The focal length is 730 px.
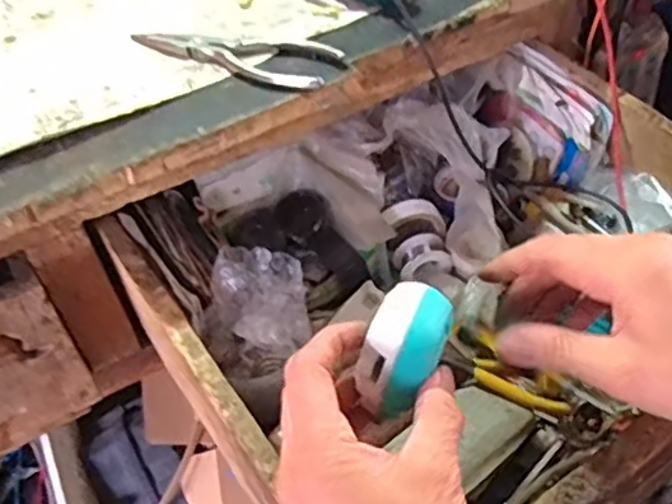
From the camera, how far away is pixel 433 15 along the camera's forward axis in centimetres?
50.8

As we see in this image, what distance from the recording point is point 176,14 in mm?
535

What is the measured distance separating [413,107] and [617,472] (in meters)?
0.319

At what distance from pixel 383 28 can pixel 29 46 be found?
255 mm

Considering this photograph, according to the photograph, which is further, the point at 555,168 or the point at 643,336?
the point at 555,168

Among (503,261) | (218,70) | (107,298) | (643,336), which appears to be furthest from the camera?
(107,298)

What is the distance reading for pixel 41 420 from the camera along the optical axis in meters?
0.520

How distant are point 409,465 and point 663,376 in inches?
4.95

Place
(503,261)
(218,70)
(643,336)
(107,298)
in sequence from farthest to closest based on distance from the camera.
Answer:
(107,298), (218,70), (503,261), (643,336)

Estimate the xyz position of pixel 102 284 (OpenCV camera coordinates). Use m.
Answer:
(-0.176, 0.024, 0.544)

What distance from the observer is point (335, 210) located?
0.548 metres

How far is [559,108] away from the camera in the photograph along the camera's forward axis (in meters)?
0.590

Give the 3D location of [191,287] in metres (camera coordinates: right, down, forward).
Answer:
(-0.102, 0.025, 0.510)

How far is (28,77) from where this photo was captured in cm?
49.1

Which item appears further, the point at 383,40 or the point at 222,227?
the point at 222,227

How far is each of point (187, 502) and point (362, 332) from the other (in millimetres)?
542

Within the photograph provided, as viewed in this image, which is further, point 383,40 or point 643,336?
point 383,40

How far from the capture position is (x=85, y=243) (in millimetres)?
497

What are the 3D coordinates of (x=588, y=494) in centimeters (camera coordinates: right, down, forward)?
(12.6, 12.1, 36.5)

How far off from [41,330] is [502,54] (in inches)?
16.21

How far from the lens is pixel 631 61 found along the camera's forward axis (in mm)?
653

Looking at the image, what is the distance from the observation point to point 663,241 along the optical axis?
1.158 feet

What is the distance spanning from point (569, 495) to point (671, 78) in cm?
66.2
